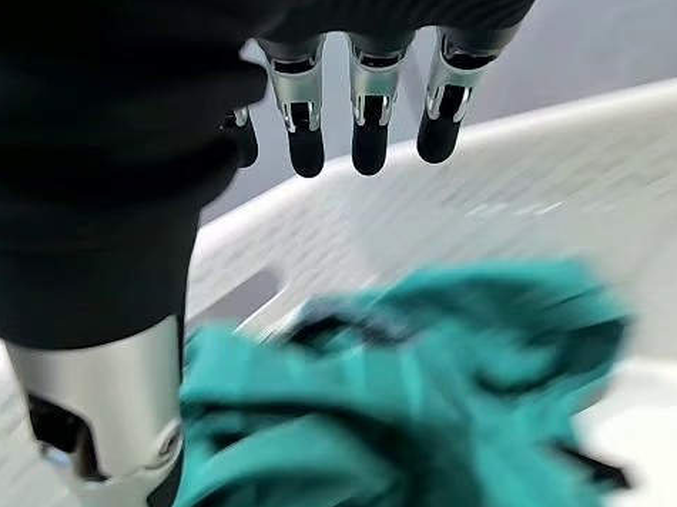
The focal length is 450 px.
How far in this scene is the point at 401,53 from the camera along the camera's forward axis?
0.131m

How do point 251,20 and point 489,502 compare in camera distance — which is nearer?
point 251,20

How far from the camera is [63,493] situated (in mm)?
169

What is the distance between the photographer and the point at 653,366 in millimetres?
262

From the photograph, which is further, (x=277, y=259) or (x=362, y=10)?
(x=277, y=259)

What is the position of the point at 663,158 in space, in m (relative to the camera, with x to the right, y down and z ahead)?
(0.157, -0.046, 0.223)

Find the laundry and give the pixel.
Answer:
(394, 474)

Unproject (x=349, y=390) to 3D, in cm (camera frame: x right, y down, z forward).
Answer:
(0.3, 3.9, 12.7)

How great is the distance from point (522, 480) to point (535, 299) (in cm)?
10.5

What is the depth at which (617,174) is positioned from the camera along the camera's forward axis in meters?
0.237

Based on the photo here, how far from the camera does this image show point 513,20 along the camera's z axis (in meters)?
0.089

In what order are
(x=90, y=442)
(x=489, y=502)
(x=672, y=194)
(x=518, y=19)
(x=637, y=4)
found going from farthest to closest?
(x=637, y=4), (x=672, y=194), (x=489, y=502), (x=518, y=19), (x=90, y=442)

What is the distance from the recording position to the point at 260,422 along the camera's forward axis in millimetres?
135

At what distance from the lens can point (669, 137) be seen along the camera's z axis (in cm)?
21.8

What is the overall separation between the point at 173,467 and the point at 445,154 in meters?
0.140

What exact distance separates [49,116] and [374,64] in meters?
0.107

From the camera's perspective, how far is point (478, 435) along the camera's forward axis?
15.1 cm

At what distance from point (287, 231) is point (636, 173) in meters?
0.193
